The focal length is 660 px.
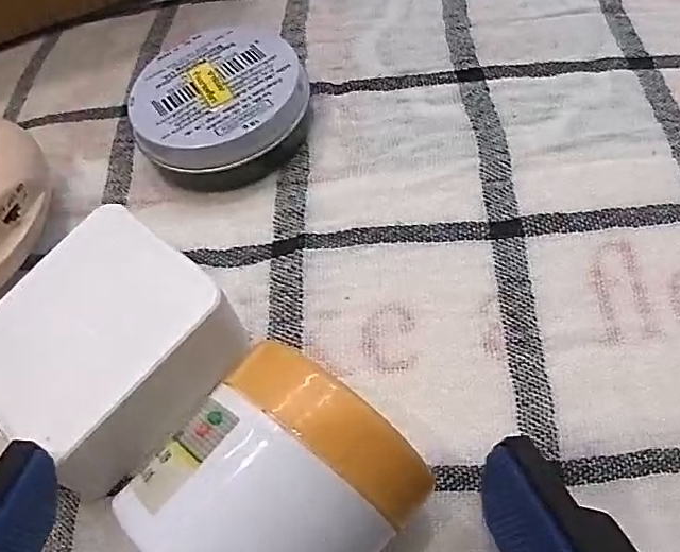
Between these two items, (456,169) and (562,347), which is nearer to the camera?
(562,347)

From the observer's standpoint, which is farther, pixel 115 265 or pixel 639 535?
pixel 115 265

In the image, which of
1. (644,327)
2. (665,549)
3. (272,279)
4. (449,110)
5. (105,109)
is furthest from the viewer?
(105,109)

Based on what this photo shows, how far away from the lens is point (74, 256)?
0.137 metres

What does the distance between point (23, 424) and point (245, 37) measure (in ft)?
0.393

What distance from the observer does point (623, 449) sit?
0.393ft

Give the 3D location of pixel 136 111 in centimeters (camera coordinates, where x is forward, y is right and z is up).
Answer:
(16.6, -5.4, 4.4)

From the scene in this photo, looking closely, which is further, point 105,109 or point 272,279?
point 105,109

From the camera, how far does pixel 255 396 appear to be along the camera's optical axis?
0.097 m

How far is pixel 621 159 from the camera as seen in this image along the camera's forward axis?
0.157 metres

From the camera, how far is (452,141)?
168 millimetres

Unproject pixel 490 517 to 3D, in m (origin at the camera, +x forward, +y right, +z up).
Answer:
(0.111, 0.028, -0.043)

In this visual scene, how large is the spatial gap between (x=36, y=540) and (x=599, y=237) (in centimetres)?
13.4

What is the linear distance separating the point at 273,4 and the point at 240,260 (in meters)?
0.107

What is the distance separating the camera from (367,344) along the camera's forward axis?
14.1 cm

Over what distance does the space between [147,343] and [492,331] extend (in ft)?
0.235

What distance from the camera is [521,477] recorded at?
0.097 m

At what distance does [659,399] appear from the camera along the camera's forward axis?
12.4 cm

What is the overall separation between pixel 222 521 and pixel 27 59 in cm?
21.3

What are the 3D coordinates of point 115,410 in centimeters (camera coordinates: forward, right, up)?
(11.7, -4.2, -2.6)

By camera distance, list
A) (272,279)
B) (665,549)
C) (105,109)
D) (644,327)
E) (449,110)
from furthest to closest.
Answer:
(105,109) > (449,110) > (272,279) > (644,327) > (665,549)

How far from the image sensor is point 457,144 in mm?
167
